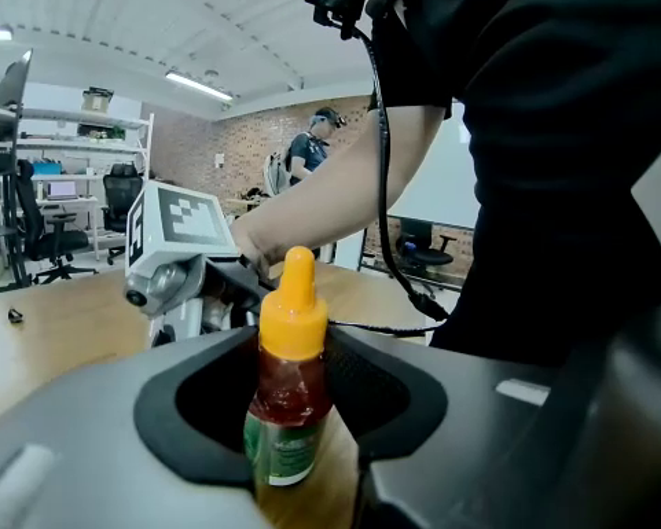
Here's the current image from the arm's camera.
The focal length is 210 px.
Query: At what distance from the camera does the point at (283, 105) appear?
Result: 2.869 metres.
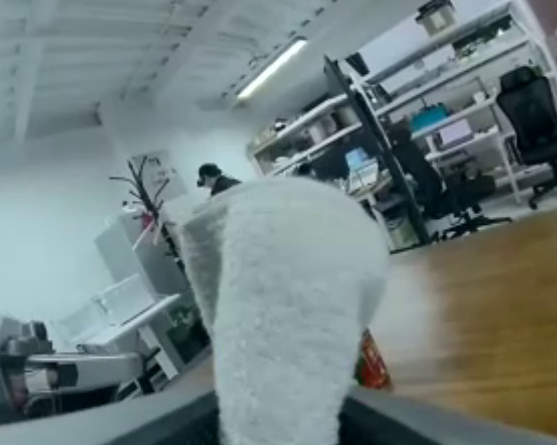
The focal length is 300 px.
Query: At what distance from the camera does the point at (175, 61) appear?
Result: 2.783 metres.
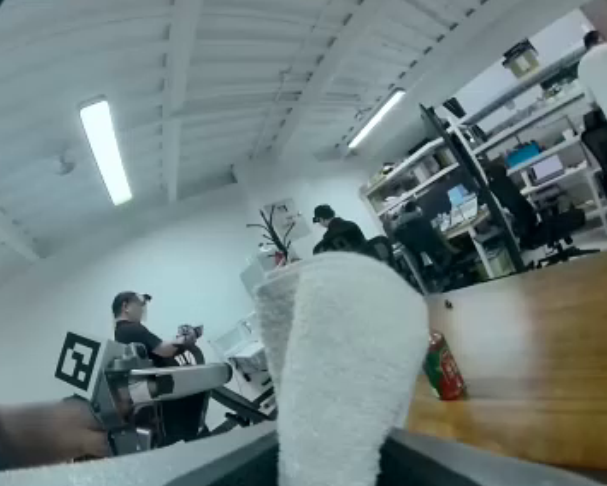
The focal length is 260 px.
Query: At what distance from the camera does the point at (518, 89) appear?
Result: 2.230 metres.
